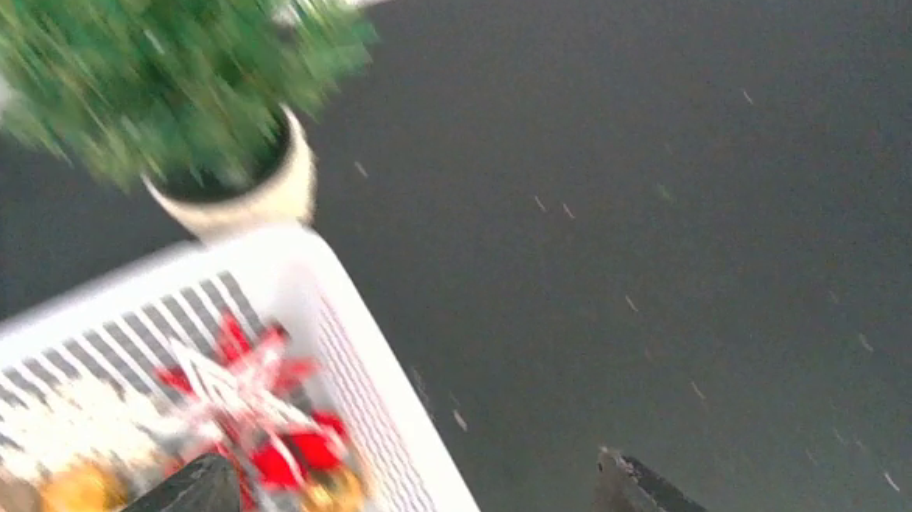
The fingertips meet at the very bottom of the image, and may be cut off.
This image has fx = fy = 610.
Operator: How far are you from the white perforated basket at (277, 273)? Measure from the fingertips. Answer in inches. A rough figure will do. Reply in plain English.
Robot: Measured at the fingertips, my distance to the white perforated basket at (277, 273) is 9 in.
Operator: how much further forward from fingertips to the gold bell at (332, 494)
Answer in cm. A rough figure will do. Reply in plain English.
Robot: The remaining forward travel before the fingers are even with the gold bell at (332, 494) is 17 cm.
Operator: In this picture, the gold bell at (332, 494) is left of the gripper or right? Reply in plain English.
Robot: Measured against the claw, the gold bell at (332, 494) lies left.
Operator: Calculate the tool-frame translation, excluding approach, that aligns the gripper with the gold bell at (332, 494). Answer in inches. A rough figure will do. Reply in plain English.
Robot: Aligning the claw with the gold bell at (332, 494) in the gripper's frame takes 2 in to the left and 7 in down.
